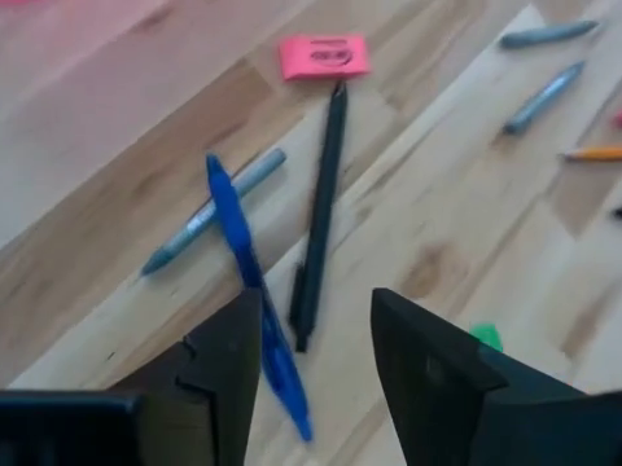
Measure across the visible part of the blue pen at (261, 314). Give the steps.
Actual span ≈ 14.6 cm
Opposite edges: (210, 155), (302, 438)
Apparent span = √((302 − 210)² + (438 − 155)²) = 298 px
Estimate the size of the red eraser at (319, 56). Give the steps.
Actual span ≈ 4.9 cm
Opposite edges: (280, 58), (367, 54)
Apparent span = √((367 − 280)² + (58 − 54)²) = 87 px
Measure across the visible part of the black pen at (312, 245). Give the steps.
Actual span ≈ 14.3 cm
Opposite edges: (297, 351), (337, 85)
Apparent span = √((337 − 297)² + (351 − 85)²) = 269 px
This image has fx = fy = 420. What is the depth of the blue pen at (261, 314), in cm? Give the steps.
Distance = focal length × actual span / apparent span = 420 × 14.6 / 298 = 20.6 cm
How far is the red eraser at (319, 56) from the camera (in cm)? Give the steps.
Distance = focal length × actual span / apparent span = 420 × 4.9 / 87 = 23.7 cm
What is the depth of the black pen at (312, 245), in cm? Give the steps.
Distance = focal length × actual span / apparent span = 420 × 14.3 / 269 = 22.3 cm
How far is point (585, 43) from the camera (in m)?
0.29
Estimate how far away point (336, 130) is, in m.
0.22
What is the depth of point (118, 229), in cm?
19.0
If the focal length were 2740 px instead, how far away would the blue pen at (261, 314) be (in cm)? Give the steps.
Distance = focal length × actual span / apparent span = 2740 × 14.6 / 298 = 134.2 cm
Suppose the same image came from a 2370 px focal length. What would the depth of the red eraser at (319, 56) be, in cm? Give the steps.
Distance = focal length × actual span / apparent span = 2370 × 4.9 / 87 = 133.5 cm
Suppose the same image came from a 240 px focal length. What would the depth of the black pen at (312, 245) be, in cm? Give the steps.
Distance = focal length × actual span / apparent span = 240 × 14.3 / 269 = 12.8 cm
